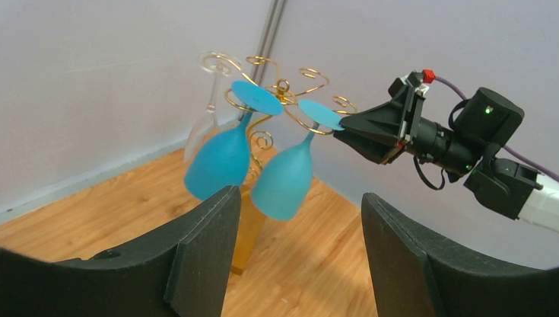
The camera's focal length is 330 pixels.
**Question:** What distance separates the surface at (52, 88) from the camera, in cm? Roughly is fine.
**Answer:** about 54 cm

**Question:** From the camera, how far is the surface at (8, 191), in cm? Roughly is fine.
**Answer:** about 58 cm

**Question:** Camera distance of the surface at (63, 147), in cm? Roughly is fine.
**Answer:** about 62 cm

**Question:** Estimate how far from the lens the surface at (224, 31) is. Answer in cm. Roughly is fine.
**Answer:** about 78 cm

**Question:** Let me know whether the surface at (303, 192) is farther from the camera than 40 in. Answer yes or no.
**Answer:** no

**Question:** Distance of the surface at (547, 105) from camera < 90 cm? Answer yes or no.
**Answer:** yes

